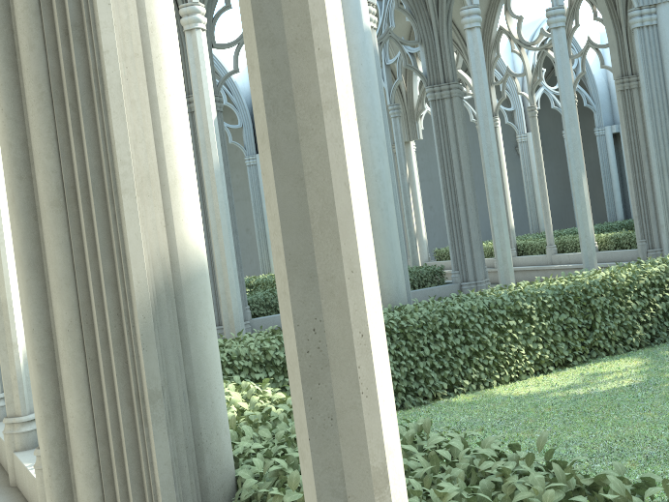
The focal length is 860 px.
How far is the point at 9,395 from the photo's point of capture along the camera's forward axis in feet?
18.5

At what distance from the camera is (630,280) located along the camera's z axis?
9.09 m

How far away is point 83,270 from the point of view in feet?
9.41

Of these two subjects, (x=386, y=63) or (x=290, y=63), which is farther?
(x=386, y=63)

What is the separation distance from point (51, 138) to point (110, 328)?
26.2 inches

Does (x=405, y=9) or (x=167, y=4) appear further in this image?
(x=405, y=9)

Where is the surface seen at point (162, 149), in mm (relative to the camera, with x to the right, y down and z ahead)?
(-614, -362, 3041)

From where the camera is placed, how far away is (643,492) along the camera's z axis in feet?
8.06

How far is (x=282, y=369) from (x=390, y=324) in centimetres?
108

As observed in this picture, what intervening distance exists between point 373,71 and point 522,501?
648 centimetres

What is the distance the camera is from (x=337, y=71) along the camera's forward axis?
1592 mm

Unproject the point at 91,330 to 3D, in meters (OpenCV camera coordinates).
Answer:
(-0.81, 0.26, 2.87)

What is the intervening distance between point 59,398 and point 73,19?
1.27m

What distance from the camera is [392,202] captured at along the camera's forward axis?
870cm

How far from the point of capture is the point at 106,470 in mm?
2873

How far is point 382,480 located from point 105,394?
1561 mm

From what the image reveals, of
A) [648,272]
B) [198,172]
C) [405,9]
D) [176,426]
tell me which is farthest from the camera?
[405,9]

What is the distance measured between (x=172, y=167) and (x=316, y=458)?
1.73m

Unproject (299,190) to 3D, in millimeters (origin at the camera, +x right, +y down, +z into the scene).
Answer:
(-63, -110, 1545)

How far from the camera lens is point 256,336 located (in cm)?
769

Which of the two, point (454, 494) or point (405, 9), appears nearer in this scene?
point (454, 494)

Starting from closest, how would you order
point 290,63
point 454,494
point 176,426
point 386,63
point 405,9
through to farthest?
point 290,63
point 454,494
point 176,426
point 405,9
point 386,63

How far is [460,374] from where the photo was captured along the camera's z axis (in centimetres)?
817
